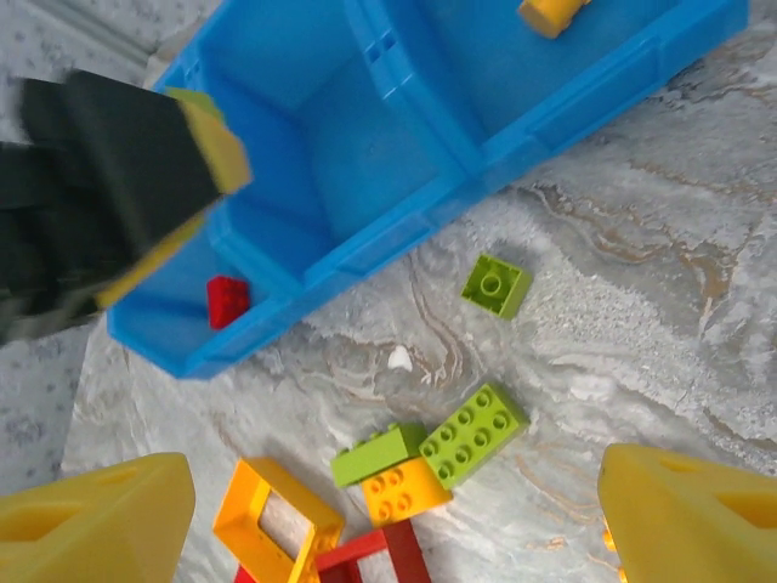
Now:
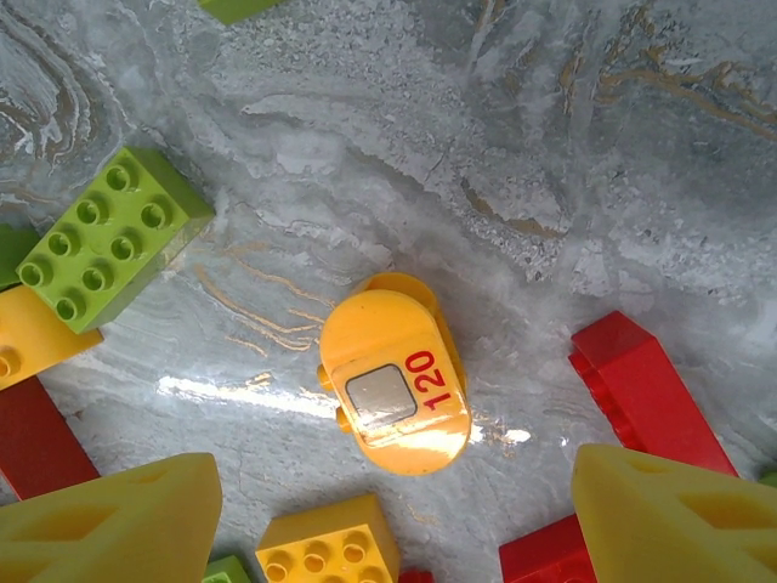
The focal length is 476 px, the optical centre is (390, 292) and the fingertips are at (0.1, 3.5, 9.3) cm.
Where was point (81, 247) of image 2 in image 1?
[456, 437]
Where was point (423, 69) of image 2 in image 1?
[666, 338]
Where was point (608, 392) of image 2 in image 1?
out of view
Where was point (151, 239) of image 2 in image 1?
[495, 436]
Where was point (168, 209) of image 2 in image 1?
[507, 418]
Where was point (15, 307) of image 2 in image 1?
[413, 469]
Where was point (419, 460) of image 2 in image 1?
out of view
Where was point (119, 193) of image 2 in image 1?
[482, 408]
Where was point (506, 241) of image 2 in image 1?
[749, 454]
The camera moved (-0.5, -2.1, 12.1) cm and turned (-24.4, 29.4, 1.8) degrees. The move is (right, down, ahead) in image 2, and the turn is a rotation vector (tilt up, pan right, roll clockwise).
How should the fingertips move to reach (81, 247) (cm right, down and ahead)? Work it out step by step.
In image 1: (456, 437)
Lens distortion: small
With the camera's turn undone = (456, 437) rotated by (24.4, -29.4, -1.8) degrees = (202, 229)
Shift in x = 202 - 81 = 121 px
Pixels from centre = 202 - 390 = -188 px
Depth = (focal length * move right - pixels from centre * move ahead) / shift = (476 * (-0.5) - (-188) * 12.1) / 121 = (-238 - (-2274.8)) / 121 = 2036.8 / 121 = 16.8 cm
Right of the camera = (x - centre x) * depth / focal length = (81 - 390) * 16.8 / 476 = -10.9 cm
Down from the camera = (y - centre y) * depth / focal length = (247 - 292) * 16.8 / 476 = -1.6 cm
From the fingertips = (right, down, depth) - fingertips = (-10.9, -1.6, 16.8) - (0.1, 3.5, 9.3) = (-11.0, -5.1, 7.5) cm
Would the fingertips close on that exact spot? no
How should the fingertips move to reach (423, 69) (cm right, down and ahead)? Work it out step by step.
In image 1: (666, 338)
Lens distortion: small
With the camera's turn undone = (666, 338) rotated by (24.4, -29.4, -1.8) degrees = (397, 128)
Shift in y = 128 - 69 = 59 px
Pixels from centre = 128 - 292 = -164 px
Depth = (focal length * move down - pixels from centre * move ahead) / shift = (476 * (-2.1) - (-164) * 12.1) / 59 = (-999.6 - (-1984.4)) / 59 = 984.8 / 59 = 16.7 cm
Right of the camera = (x - centre x) * depth / focal length = (423 - 390) * 16.7 / 476 = 1.2 cm
Down from the camera = (y - centre y) * depth / focal length = (69 - 292) * 16.7 / 476 = -7.8 cm
From the fingertips = (right, down, depth) - fingertips = (1.2, -7.8, 16.7) - (0.1, 3.5, 9.3) = (1.1, -11.3, 7.4) cm
Would the fingertips close on that exact spot? no
